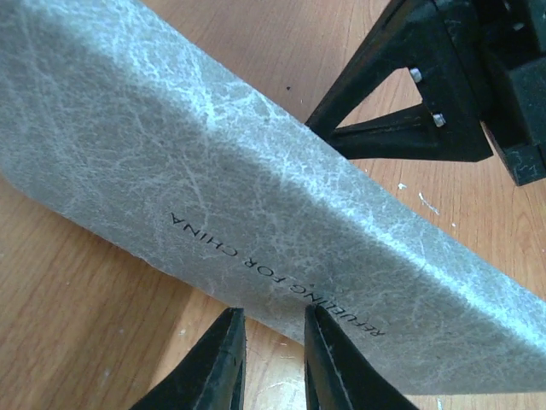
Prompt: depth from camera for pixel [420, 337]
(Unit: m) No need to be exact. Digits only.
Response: 0.10

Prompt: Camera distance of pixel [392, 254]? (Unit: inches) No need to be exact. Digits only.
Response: 3

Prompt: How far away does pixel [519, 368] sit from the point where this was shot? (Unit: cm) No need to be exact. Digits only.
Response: 10

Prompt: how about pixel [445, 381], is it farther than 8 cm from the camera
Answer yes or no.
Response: yes

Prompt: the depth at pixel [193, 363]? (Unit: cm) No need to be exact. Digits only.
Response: 6

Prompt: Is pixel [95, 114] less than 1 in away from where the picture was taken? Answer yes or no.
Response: no

